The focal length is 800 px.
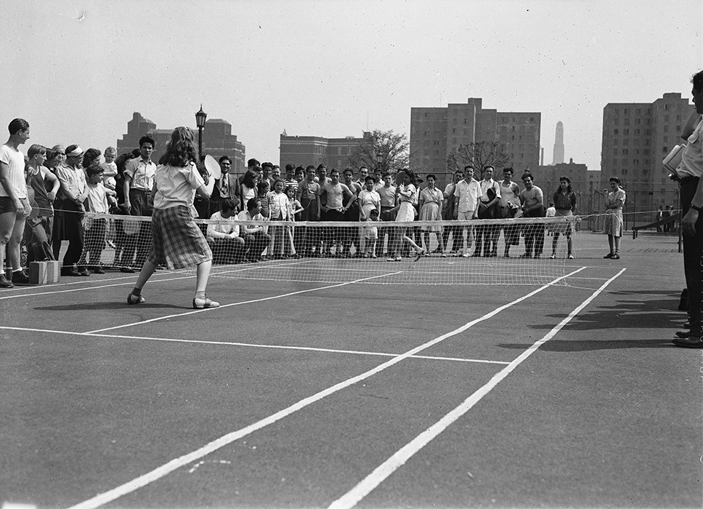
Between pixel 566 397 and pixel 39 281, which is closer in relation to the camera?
pixel 566 397

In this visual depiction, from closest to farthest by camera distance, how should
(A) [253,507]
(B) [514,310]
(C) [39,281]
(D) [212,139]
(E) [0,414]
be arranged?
(A) [253,507], (E) [0,414], (B) [514,310], (C) [39,281], (D) [212,139]

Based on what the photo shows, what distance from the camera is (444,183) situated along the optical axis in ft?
138

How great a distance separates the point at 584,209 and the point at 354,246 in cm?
3746

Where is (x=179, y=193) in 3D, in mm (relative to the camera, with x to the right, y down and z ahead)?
(-1973, -697, 9219)

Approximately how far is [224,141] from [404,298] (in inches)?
1177

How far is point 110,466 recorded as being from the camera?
146 inches

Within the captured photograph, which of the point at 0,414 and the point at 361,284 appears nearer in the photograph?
the point at 0,414

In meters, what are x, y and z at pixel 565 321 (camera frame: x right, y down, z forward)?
(2.25, 0.71, 8.45)

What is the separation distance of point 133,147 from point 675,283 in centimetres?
1166

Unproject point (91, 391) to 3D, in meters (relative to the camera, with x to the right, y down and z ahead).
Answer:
(-1.66, 0.87, 5.12)

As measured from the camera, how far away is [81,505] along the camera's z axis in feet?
10.6

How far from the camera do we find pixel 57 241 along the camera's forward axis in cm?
1359

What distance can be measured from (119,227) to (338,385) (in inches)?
401

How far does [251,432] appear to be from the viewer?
425cm

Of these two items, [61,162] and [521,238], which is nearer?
[61,162]

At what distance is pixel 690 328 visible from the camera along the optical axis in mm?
7043

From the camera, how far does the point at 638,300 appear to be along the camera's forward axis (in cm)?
1044

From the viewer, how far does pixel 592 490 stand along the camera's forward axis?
3.45m

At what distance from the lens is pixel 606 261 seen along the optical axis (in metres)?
18.2

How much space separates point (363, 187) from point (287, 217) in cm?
256

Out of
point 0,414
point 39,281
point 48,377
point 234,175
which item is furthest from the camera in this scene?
point 234,175

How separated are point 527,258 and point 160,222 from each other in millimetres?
9555
